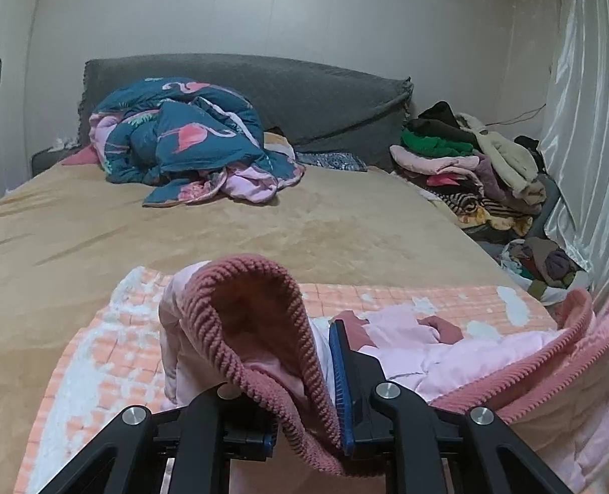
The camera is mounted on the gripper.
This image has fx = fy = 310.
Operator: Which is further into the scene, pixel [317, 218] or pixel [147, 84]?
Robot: pixel [147, 84]
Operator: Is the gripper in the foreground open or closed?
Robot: The gripper appears to be partly open, with a gap between its two jaws.
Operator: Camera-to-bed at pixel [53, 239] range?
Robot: 61.3 cm
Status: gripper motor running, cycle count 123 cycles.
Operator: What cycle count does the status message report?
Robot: 123 cycles
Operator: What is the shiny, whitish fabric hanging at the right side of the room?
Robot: A curtain
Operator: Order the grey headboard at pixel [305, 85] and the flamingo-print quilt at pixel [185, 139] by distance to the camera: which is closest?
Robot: the flamingo-print quilt
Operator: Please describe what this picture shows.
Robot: The picture shows a two-jawed gripper by a pink padded item with ribbed trim on a tan-covered bed, with a bundled teal patterned quilt and a pile of clothes beyond.
